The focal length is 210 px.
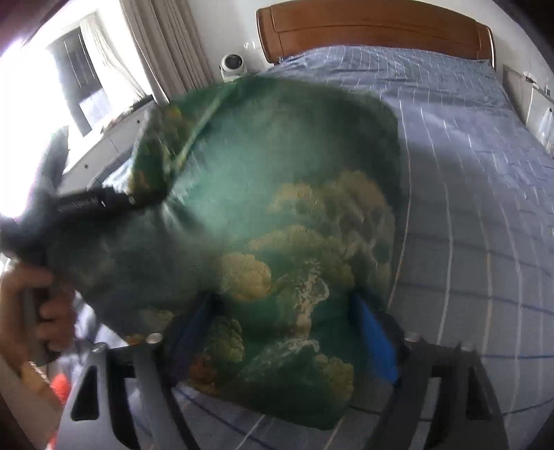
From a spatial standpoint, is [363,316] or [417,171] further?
[417,171]

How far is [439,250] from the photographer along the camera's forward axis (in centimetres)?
13.7

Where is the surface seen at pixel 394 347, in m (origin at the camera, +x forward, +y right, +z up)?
(0.064, 0.043, -0.041)

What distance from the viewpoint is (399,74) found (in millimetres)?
710

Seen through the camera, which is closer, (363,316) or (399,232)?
(363,316)

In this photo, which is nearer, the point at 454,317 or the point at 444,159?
the point at 454,317

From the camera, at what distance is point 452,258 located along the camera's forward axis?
0.128 m

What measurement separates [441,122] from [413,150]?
227mm

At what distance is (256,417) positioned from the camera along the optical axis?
10.2cm

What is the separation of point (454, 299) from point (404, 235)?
68 mm

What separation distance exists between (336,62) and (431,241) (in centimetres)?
120.5

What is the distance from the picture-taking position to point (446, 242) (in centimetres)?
13.9

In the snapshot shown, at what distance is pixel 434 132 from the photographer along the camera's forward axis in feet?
0.924

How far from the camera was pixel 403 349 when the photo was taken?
6.2cm

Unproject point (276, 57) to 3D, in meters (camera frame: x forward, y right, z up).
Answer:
(1.325, -0.034, 1.525)

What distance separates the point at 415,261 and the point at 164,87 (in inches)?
86.50

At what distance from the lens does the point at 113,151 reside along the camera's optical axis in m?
1.279
